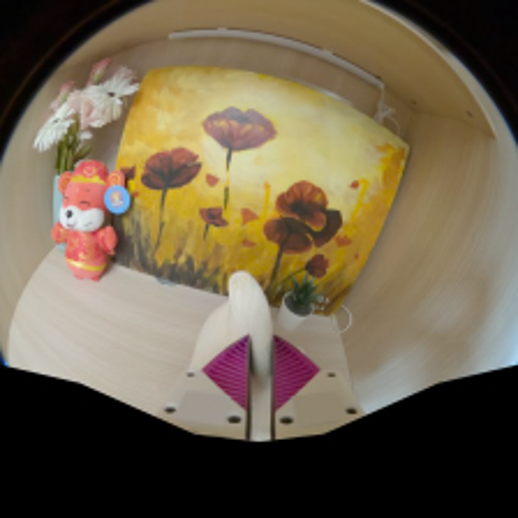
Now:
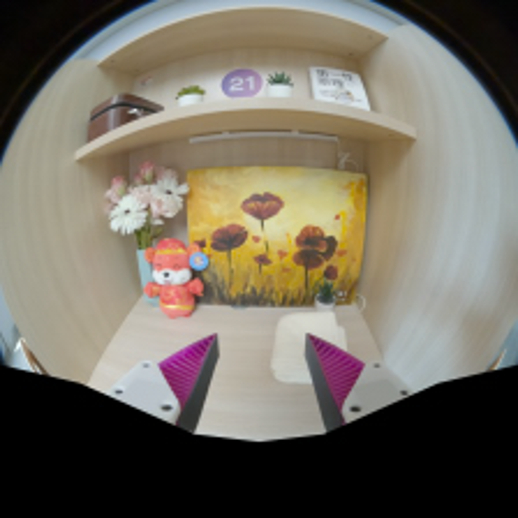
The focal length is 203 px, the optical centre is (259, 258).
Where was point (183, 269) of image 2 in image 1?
[93, 209]
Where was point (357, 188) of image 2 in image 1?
[393, 157]
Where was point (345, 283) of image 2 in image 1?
[333, 287]
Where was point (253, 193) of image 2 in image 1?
[230, 106]
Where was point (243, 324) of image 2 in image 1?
[164, 313]
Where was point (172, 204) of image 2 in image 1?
[107, 110]
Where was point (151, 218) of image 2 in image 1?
[78, 130]
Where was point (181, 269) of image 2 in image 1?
[90, 208]
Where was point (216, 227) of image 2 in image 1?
[155, 150]
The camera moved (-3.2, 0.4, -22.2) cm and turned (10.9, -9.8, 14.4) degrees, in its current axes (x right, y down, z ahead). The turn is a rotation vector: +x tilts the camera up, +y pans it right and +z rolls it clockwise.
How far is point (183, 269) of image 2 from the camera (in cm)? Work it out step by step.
Same point in image 1: (93, 209)
Lens distortion: too large to triangulate
Estimated depth ≈ 50.1 cm
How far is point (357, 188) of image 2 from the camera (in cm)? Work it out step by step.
Same point in image 1: (393, 157)
Lens distortion: too large to triangulate
Estimated depth ≈ 47.0 cm
